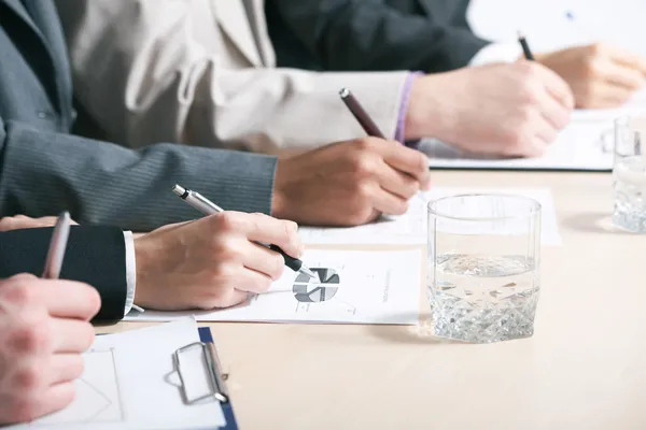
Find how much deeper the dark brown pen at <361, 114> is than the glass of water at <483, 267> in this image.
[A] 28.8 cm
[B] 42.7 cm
[A] 28.8 cm
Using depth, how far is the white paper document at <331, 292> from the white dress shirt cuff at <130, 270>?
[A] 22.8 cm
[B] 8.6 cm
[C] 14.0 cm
[C] 14.0 cm
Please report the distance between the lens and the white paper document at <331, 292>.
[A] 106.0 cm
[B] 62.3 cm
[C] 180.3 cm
[A] 106.0 cm
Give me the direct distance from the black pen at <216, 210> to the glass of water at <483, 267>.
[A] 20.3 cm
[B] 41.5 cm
[A] 20.3 cm
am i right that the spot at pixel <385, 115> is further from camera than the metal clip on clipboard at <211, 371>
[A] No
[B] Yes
[B] Yes
